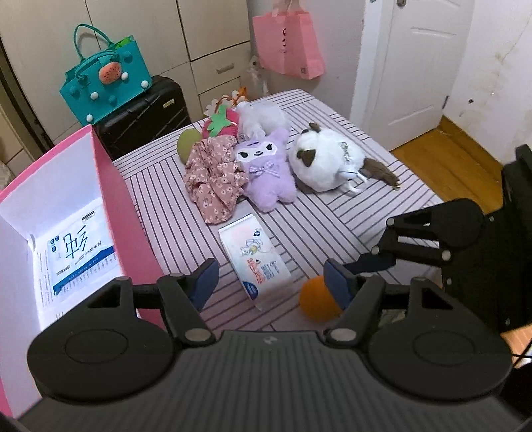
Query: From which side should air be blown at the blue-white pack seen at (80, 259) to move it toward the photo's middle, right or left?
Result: Left
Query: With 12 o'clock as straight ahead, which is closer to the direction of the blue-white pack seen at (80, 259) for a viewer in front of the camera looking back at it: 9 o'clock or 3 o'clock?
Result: 3 o'clock
